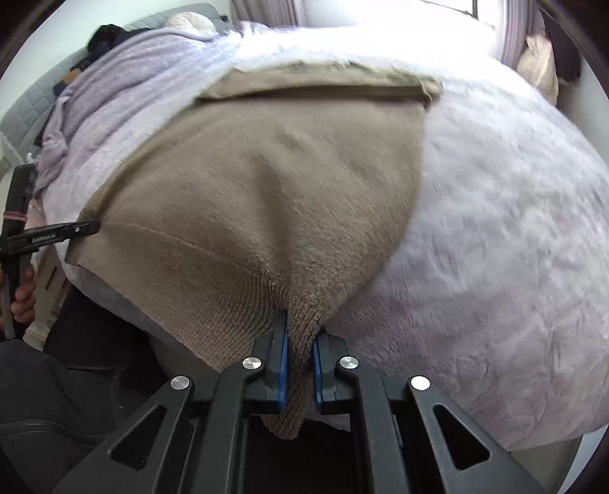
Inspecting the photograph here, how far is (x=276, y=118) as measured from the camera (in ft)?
0.756

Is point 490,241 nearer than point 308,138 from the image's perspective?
Yes

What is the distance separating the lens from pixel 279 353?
0.273ft

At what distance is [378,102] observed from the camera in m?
0.233

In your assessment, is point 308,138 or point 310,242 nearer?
point 310,242

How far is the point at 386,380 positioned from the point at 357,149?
0.168m

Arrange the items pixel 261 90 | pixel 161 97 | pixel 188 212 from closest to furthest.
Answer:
1. pixel 188 212
2. pixel 261 90
3. pixel 161 97

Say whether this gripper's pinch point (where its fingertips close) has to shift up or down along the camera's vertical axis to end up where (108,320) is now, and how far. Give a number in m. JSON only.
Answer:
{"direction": "down", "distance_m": 0.045}

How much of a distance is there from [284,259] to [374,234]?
52mm

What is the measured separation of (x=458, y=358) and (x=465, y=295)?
35 millimetres

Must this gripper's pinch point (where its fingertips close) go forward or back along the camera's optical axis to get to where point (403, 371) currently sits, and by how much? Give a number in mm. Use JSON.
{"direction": "back", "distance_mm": 27}

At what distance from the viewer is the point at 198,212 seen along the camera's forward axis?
0.166 metres

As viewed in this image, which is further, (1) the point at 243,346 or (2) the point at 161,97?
(2) the point at 161,97

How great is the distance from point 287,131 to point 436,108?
0.196 m

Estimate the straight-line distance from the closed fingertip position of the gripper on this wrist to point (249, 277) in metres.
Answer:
0.039

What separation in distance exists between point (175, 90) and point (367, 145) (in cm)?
65.2

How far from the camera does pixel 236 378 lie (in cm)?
6.8

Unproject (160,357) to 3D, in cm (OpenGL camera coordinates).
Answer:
(-17.3, -12.3, -23.9)

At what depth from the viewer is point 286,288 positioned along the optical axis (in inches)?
4.77

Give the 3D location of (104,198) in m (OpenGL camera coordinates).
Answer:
(-0.267, 0.084, -0.230)

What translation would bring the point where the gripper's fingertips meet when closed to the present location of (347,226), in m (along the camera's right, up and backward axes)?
(0.027, 0.055, -0.002)

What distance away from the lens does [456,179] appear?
0.479 ft

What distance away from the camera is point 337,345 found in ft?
0.291

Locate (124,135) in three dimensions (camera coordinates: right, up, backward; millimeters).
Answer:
(-388, 276, -356)

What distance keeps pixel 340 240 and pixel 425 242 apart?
0.054 meters

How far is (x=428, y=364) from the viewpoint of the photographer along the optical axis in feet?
0.326

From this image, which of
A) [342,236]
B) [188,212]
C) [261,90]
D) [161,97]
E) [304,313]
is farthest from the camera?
[161,97]
